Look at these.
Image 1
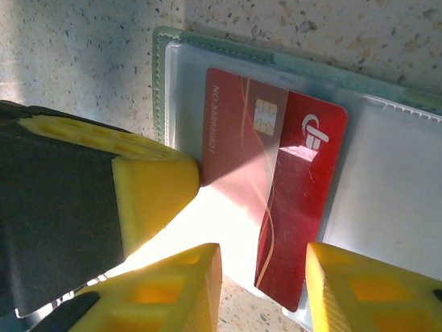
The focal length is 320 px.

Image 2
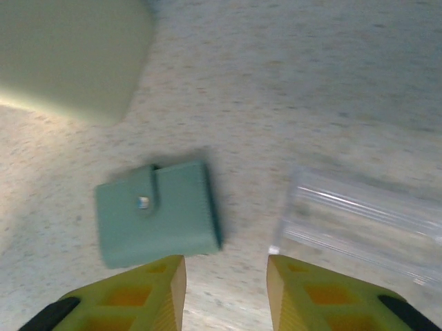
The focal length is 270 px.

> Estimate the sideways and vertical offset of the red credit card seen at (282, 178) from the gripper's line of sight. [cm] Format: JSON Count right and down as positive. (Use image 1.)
{"right_cm": 0.7, "down_cm": -1.3}
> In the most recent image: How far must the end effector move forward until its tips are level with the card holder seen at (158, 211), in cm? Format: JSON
{"answer_cm": 11.1}
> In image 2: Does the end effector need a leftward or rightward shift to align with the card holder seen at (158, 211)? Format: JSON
{"answer": "left"}
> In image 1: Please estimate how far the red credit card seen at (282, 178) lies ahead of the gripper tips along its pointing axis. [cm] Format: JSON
{"answer_cm": 2.4}
